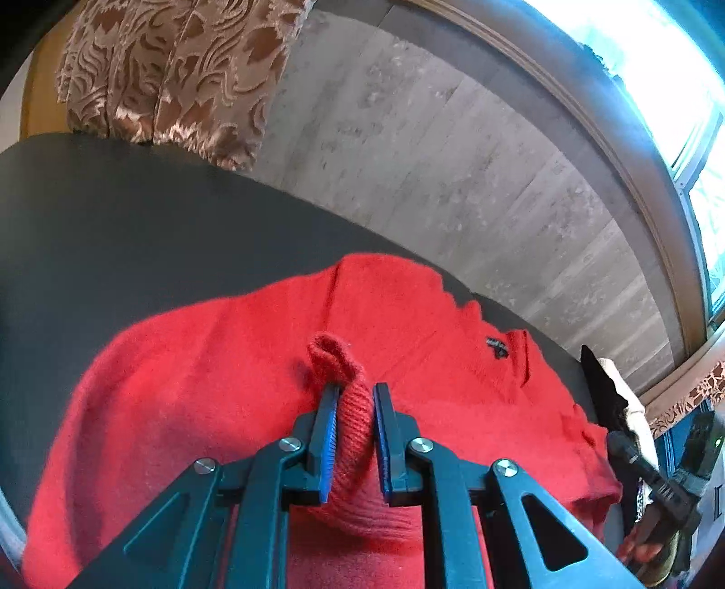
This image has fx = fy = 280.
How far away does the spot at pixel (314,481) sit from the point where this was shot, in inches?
The spot at pixel (314,481) has a depth from the camera of 2.5in.

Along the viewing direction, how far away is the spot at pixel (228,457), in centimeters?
From the lens, the spot at pixel (228,457) is about 9.3cm away.

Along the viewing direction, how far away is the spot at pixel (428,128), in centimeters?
Along the camera's viewing axis, the spot at pixel (428,128) is 27.9cm out.

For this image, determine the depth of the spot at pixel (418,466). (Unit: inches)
Along the camera's viewing axis, the spot at pixel (418,466) is 2.8in out.

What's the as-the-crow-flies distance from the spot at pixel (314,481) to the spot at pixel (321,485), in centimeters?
The straight-line distance between the spot at pixel (314,481) and the spot at pixel (321,485) is 0.2cm.

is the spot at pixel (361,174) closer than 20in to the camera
Yes

